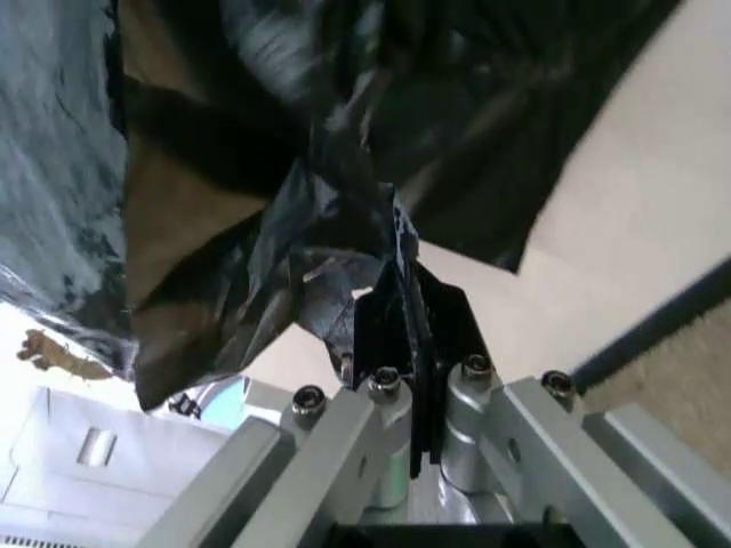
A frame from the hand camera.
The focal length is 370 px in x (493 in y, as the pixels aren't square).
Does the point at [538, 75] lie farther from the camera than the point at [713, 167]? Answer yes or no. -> No
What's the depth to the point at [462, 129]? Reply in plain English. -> I'd estimate 27.7 cm.
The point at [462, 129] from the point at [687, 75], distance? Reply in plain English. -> The distance is about 20.8 cm.
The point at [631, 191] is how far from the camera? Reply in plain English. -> The camera is 38.1 cm from the point at [631, 191].
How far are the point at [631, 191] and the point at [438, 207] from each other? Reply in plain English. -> My estimate is 21.0 cm.
